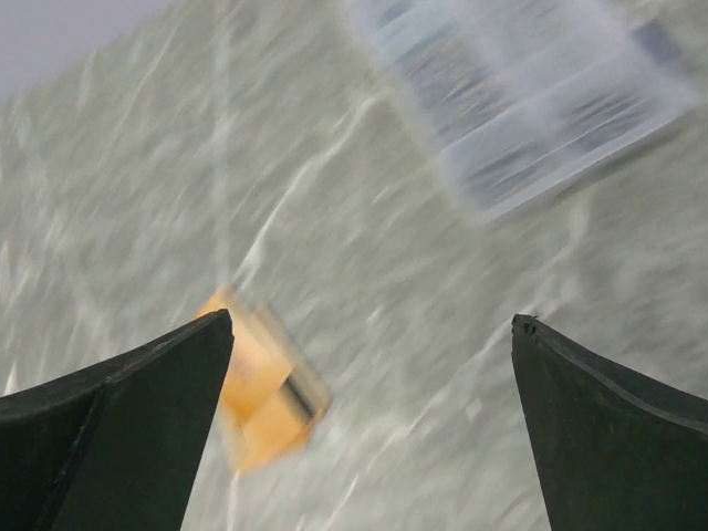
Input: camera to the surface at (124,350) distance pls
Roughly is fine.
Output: roughly 15 inches
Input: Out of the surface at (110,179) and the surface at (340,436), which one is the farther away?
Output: the surface at (110,179)
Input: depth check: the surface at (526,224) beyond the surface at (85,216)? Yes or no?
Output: no
